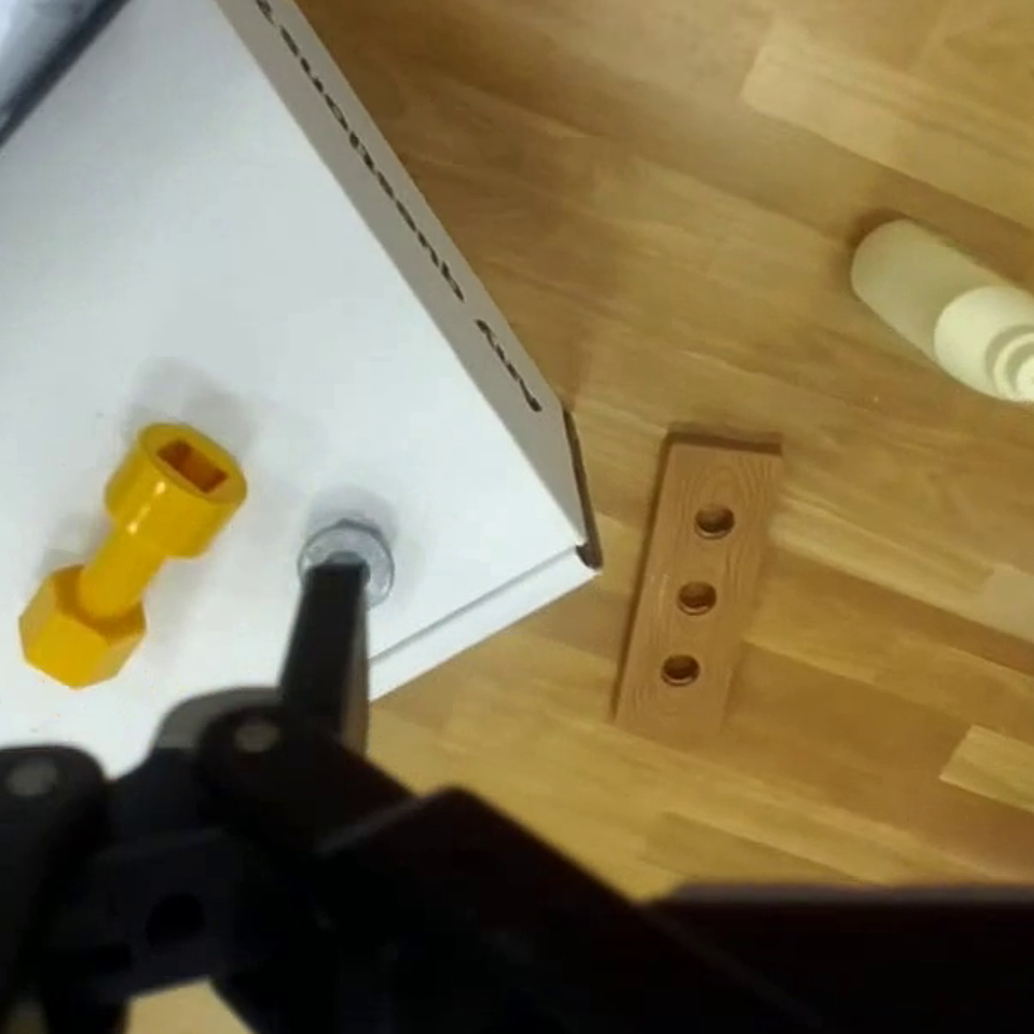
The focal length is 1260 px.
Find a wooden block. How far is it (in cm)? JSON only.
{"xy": [705, 523], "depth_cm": 44.4}
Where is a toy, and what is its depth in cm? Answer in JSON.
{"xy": [179, 489], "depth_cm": 29.0}
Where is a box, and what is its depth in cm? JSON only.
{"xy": [186, 266], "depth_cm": 29.8}
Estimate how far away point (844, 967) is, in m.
0.088
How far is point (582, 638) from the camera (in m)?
0.466
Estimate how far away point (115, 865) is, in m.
0.109
